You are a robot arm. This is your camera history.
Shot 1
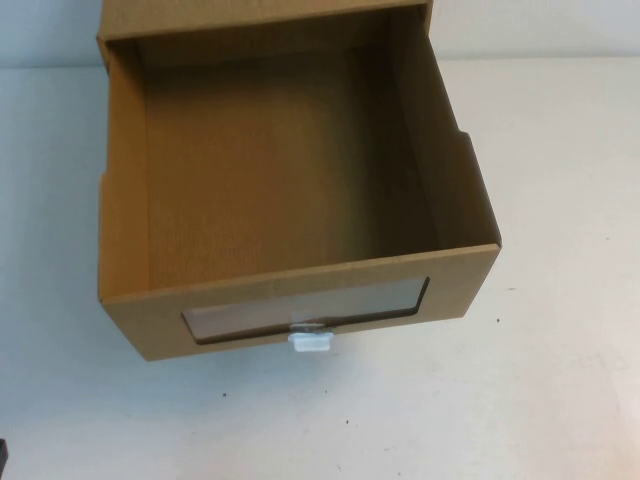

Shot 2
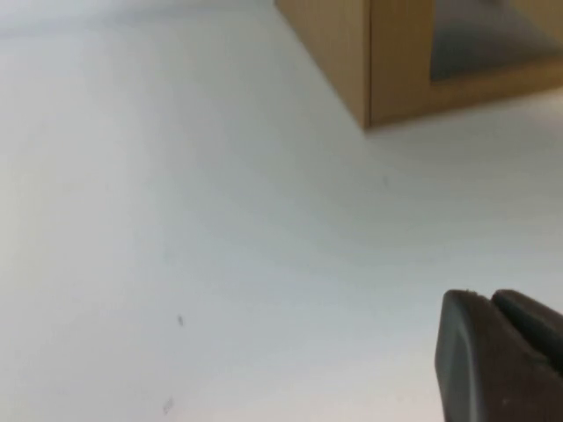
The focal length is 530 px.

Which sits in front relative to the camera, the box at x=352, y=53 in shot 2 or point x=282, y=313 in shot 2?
point x=282, y=313 in shot 2
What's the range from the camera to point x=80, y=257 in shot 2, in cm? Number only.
32.6
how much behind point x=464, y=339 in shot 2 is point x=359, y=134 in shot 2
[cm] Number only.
29.0
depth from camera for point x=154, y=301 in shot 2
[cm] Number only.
29.5
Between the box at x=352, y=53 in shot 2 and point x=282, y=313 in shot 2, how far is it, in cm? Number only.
19.3
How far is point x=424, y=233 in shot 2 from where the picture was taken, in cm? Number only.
31.0
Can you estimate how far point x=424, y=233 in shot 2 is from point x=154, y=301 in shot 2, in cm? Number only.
15.8
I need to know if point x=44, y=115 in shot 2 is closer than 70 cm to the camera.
Yep.
